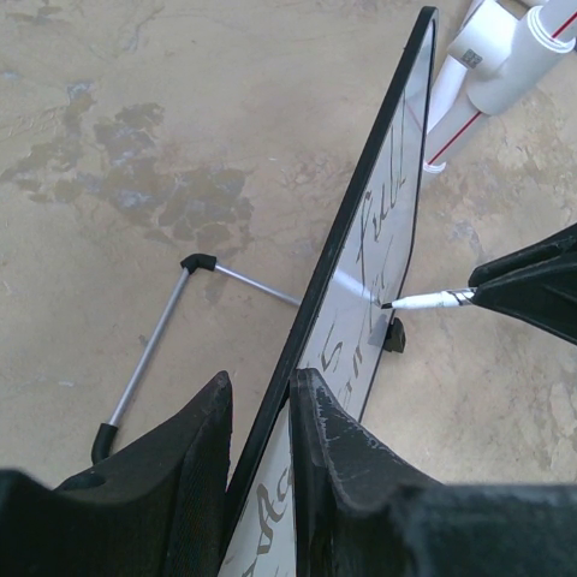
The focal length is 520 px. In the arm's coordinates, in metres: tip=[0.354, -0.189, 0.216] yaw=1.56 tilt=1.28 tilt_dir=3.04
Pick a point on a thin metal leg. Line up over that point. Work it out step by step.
Thin metal leg: at (261, 287)
Spot straight below the gripper: (268, 377)
Offset right in the picture: about 0.044 m
Offset up in the picture: about 0.121 m
Picture right, in the arm's axes = (cos(yaw), sin(yaw)) = (cos(1.56), sin(1.56)) = (0.011, 1.000)
Picture up, in the arm's axes = (-sin(yaw), cos(yaw)) = (-1.000, 0.011)
Move = offset right * picture right + offset up * picture up = 0.044 * (0.011, 1.000) + 0.121 * (-1.000, 0.011) = (-0.121, 0.045) m
Goal = tip + move = (0.354, -0.189) + (-0.121, 0.045) = (0.233, -0.144) m
Distance to move = sqrt((-0.121)^2 + 0.045^2) = 0.129 m
Lined up to begin with (within 0.02 m)? 0.129 >= 0.02, so no
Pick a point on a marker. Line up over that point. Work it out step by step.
Marker: at (442, 299)
Spot straight below the gripper: (268, 377)
Offset right in the picture: about 0.128 m
Offset up in the picture: about 0.081 m
Picture right, in the arm's axes = (cos(yaw), sin(yaw)) = (cos(1.56), sin(1.56)) = (0.011, 1.000)
Picture up, in the arm's axes = (-sin(yaw), cos(yaw)) = (-1.000, 0.011)
Move = offset right * picture right + offset up * picture up = 0.128 * (0.011, 1.000) + 0.081 * (-1.000, 0.011) = (-0.080, 0.129) m
Goal = tip + move = (0.354, -0.189) + (-0.080, 0.129) = (0.274, -0.060) m
Distance to move = sqrt((-0.080)^2 + 0.129^2) = 0.152 m
Lined up to begin with (within 0.02 m)? 0.152 >= 0.02, so no
